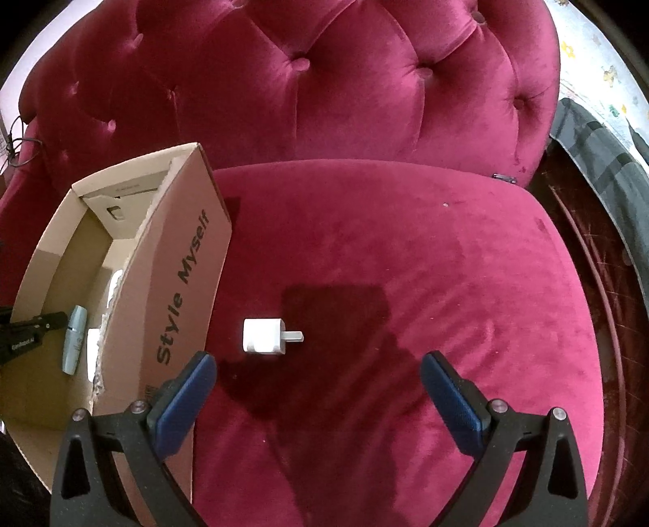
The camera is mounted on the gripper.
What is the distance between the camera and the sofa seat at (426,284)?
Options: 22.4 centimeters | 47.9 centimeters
22.4 centimeters
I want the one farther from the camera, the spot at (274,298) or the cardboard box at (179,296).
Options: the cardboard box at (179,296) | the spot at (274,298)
the spot at (274,298)
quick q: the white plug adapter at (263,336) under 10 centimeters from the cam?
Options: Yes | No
No
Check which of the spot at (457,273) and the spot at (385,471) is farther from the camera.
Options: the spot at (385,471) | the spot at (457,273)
the spot at (457,273)
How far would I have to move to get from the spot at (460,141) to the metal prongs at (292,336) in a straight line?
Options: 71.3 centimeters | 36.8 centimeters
36.8 centimeters
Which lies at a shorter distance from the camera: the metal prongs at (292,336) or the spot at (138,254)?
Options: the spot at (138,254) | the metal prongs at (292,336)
the spot at (138,254)
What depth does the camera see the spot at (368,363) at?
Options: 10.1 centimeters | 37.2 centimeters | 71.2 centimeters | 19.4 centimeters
19.4 centimeters
